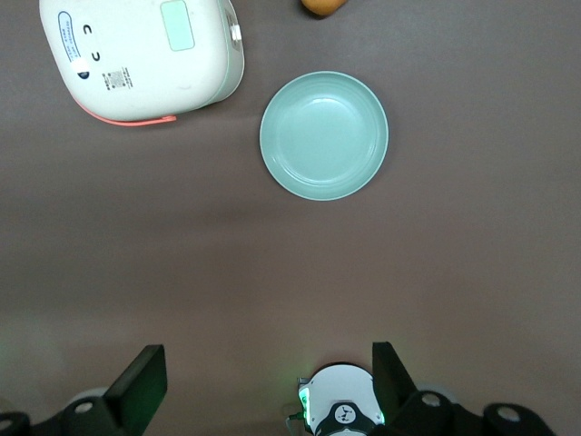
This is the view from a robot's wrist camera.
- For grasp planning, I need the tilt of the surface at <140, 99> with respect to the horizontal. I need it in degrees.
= 24
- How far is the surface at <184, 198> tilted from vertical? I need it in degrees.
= 90
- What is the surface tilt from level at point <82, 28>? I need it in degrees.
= 2
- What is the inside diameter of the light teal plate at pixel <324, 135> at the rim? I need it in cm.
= 18
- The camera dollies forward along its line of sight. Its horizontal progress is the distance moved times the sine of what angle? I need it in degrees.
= 20
